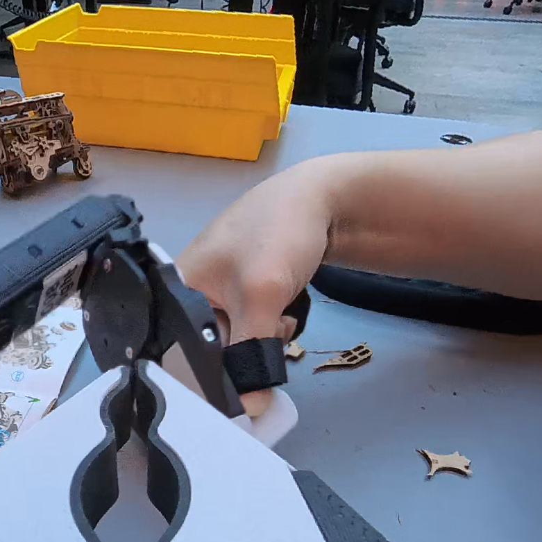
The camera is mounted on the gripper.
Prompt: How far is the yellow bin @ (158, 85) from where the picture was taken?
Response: Around 634 millimetres.

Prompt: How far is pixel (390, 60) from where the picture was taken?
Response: Around 4644 millimetres.

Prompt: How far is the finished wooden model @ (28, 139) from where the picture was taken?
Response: Around 534 millimetres.

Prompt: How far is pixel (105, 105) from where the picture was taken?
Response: Around 651 millimetres.

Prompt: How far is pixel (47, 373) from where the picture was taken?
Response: Around 324 millimetres.

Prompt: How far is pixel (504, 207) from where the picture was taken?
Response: Around 367 millimetres.

